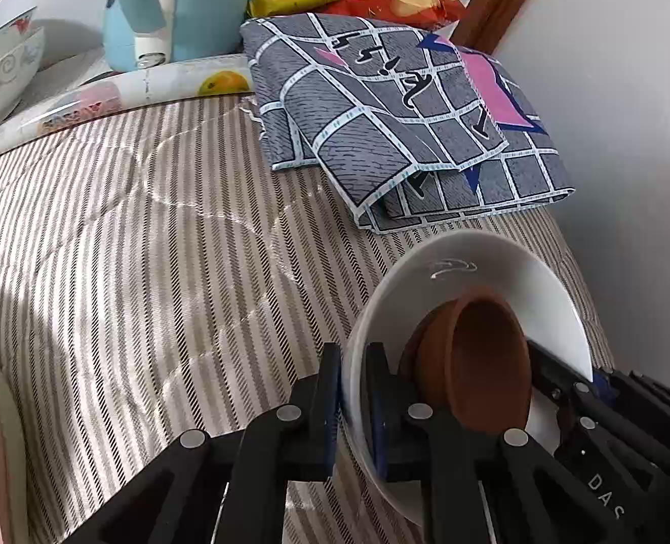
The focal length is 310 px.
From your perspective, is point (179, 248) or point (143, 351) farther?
point (179, 248)

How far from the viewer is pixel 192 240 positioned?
154 mm

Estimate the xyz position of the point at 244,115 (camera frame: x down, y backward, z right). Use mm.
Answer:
(-117, -205, -69)

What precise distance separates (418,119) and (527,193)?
4.57 inches

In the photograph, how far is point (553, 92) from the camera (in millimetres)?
303

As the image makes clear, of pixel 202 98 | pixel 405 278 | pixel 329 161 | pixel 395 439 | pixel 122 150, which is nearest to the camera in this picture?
pixel 395 439

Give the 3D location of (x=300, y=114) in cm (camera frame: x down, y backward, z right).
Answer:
(-8.5, -15.2, -1.9)

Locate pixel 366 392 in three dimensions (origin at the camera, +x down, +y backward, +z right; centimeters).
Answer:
(3.8, -9.1, 0.9)

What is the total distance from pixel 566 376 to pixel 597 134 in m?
0.360

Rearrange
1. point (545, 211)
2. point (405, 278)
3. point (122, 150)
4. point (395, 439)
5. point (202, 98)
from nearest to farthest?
point (395, 439)
point (405, 278)
point (122, 150)
point (202, 98)
point (545, 211)

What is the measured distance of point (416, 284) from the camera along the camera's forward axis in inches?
4.80

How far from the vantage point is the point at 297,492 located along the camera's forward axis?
11.3cm

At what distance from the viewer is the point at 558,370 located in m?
0.111

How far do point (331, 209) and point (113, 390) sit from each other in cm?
15.7

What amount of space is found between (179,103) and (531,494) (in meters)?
0.286

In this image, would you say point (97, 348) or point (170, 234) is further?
point (170, 234)

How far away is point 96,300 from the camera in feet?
0.414

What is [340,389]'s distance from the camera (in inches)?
3.66

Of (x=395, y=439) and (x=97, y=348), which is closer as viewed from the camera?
(x=395, y=439)

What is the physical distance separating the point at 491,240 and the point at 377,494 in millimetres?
129

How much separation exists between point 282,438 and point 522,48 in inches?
21.48

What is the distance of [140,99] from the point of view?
174mm

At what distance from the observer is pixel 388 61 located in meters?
0.195
